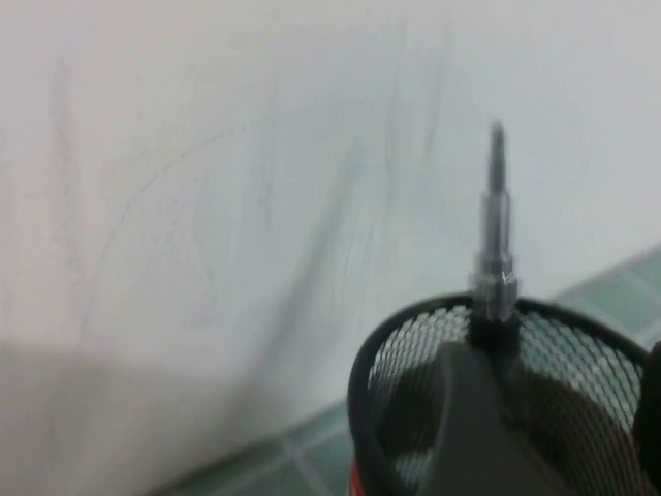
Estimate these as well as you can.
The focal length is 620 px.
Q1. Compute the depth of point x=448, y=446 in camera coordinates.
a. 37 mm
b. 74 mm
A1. b

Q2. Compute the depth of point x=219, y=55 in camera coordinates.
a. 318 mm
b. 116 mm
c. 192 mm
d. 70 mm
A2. c

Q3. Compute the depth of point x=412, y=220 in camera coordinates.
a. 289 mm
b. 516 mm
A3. a

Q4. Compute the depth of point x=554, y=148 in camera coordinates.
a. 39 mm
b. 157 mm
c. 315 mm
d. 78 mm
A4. c

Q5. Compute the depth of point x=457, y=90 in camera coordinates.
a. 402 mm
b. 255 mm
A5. b

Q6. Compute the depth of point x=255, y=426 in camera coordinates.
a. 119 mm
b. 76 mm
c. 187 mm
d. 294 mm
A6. d

